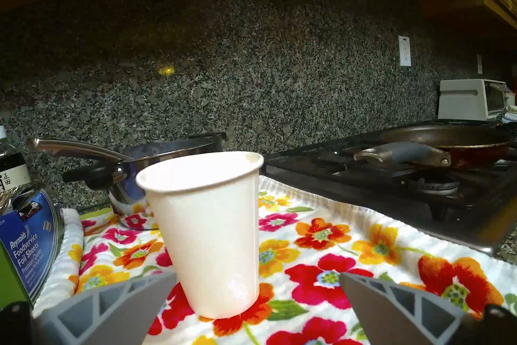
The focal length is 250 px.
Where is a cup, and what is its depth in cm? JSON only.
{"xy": [202, 197], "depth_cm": 13.6}
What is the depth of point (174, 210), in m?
0.139
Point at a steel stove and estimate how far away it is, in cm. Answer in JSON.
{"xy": [473, 206], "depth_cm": 23.1}
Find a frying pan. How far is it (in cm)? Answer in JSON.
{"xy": [457, 147], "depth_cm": 29.4}
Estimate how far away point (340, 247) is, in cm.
25.0
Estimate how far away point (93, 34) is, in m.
0.450
